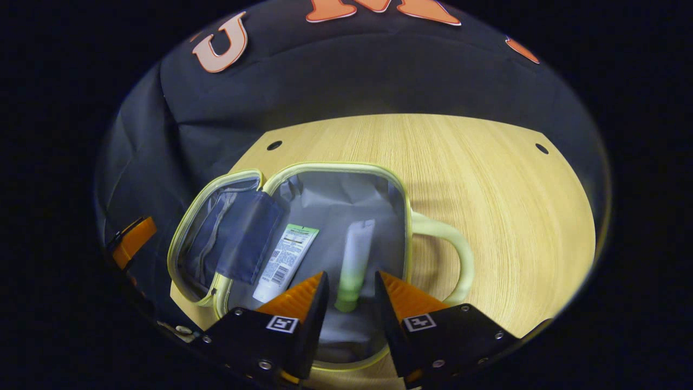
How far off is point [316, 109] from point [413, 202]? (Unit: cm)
42.2 centimeters.

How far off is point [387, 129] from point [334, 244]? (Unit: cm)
34.3 centimeters.

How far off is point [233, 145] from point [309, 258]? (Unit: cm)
66.2 centimeters.

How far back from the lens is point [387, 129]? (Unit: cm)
40.5 centimeters.

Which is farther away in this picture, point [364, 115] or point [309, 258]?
Point [364, 115].

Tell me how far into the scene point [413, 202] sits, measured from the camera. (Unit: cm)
26.4 centimeters.

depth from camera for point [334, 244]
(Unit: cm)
23.2 centimeters.

